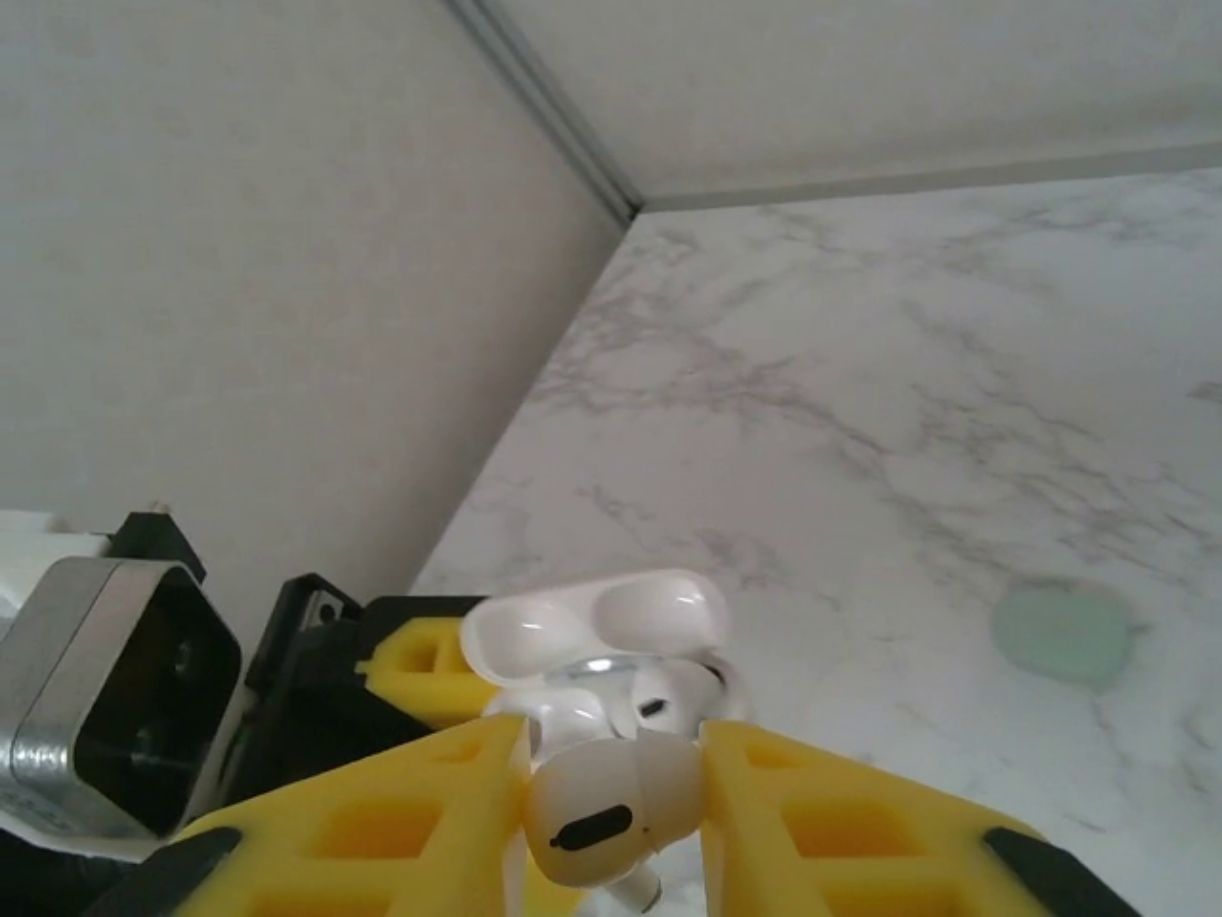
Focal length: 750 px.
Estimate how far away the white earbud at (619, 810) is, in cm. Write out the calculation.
True size ≈ 2.0 cm
Opposite edges: (532, 781), (688, 833)
Size in the image = √((688 − 532)² + (833 − 781)²) = 164 px
Distance from the camera = focal length × true size / size in the image = 750 × 2.0 / 164 = 9.1 cm
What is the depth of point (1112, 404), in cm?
43.1
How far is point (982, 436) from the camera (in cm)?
46.8
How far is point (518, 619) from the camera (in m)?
0.165
